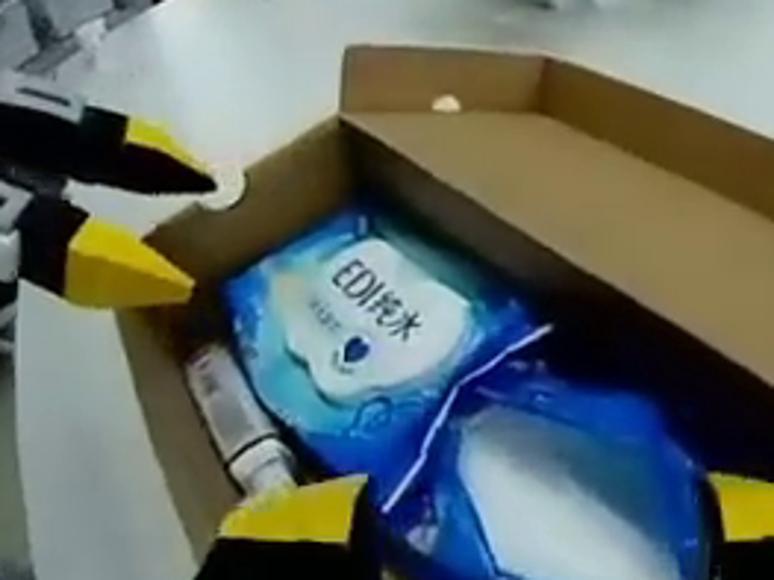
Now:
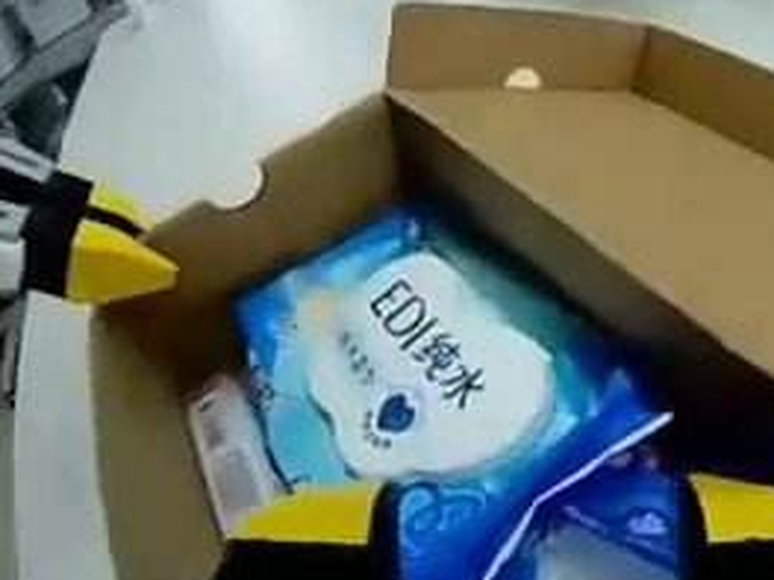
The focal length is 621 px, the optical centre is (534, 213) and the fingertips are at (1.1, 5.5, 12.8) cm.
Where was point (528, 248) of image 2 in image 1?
[454, 229]
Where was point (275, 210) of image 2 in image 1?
[252, 213]
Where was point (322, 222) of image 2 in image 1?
[289, 221]
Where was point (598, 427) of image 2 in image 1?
[499, 338]
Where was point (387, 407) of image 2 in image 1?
[348, 346]
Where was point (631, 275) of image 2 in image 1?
[538, 242]
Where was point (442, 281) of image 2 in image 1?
[388, 257]
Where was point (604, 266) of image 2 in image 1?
[515, 237]
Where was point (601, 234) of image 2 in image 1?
[513, 215]
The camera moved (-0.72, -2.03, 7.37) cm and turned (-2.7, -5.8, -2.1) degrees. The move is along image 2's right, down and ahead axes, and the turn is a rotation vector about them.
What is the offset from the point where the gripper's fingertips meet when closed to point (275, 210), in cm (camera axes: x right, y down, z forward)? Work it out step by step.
Same point in image 1: (252, 213)
Lens distortion: too large to triangulate
Depth: about 24.5 cm
Right of the camera: about -10.9 cm
Down from the camera: about -0.1 cm
From the fingertips = (right, down, depth) - fingertips = (-10.9, -0.1, 24.5) - (1.1, 5.5, 12.8) = (-12.0, -5.6, 11.7) cm
Between the fingers? no
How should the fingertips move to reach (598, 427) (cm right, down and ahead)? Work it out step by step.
Same point in image 1: (499, 338)
Lens distortion: small
With the camera's turn undone = (499, 338) rotated by (2.7, 5.8, 2.1) degrees = (558, 307)
Shift in y = 307 - 427 = -120 px
Pixels from centre = 307 - 213 = 94 px
Depth = (focal length * move down - pixels from centre * move ahead) / shift = (621 * (-2.03) - 94 * 7.37) / (-120) = (-1260.63 - 692.78) / (-120) = -1953.41 / (-120) = 16.3 cm
Right of the camera: about 1.7 cm
Down from the camera: about 5.9 cm
From the fingertips = (right, down, depth) - fingertips = (1.7, 5.9, 16.3) - (1.1, 5.5, 12.8) = (0.6, 0.4, 3.5) cm
Between the fingers? no
